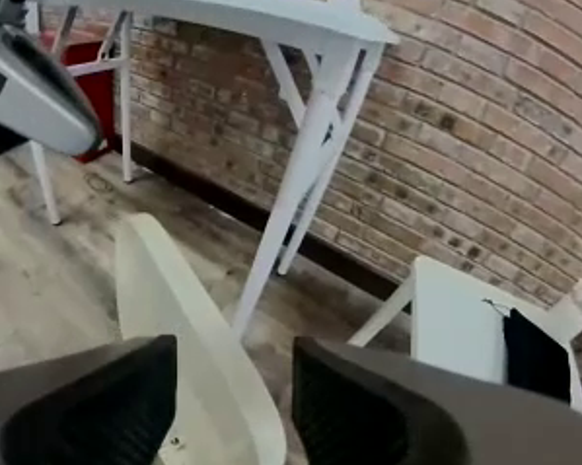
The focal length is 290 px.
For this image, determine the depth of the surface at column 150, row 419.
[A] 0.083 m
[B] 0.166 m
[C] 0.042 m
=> [A]
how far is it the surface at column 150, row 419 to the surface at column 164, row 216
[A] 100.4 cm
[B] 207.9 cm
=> [A]
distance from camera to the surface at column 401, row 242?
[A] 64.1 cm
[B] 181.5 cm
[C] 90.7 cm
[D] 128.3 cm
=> [C]
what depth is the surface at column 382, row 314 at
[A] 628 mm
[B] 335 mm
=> [A]
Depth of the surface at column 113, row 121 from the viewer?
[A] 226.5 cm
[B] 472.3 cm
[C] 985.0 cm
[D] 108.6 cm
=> [D]
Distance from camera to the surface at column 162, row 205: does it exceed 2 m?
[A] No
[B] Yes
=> [A]
